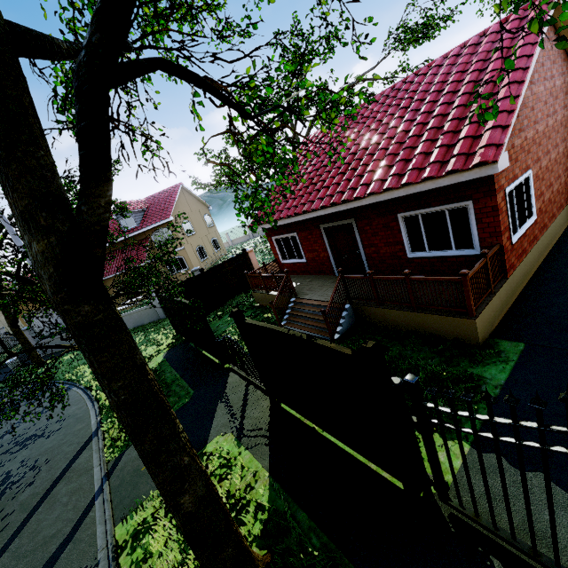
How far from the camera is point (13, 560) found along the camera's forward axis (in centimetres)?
587

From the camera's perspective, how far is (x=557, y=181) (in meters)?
9.32

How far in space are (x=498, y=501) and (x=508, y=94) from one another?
7919 millimetres

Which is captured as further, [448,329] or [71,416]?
[71,416]

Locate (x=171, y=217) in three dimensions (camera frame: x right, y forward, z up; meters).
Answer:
(-10.76, 27.22, 6.34)

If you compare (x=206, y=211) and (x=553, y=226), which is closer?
(x=553, y=226)

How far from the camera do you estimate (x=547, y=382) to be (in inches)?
197

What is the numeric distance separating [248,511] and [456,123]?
31.8 ft

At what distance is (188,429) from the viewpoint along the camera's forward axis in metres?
7.55

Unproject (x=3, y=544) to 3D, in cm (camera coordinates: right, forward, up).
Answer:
(-628, 635, -583)

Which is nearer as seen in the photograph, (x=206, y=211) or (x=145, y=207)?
(x=145, y=207)

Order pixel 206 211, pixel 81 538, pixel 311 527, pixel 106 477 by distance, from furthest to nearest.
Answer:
1. pixel 206 211
2. pixel 106 477
3. pixel 81 538
4. pixel 311 527

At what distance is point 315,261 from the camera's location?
12547 mm

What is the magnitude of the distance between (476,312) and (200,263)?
27773 millimetres

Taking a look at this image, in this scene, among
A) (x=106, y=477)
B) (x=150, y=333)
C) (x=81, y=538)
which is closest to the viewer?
(x=81, y=538)

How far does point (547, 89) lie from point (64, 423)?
1946cm

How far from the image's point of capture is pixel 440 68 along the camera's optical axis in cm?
959

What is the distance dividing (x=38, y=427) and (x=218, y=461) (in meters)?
9.68

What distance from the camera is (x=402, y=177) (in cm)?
763

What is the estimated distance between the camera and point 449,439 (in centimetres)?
477

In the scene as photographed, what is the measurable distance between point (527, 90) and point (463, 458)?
9215mm

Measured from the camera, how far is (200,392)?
900cm

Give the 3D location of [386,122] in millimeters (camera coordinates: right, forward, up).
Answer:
(3561, 9867, 5627)
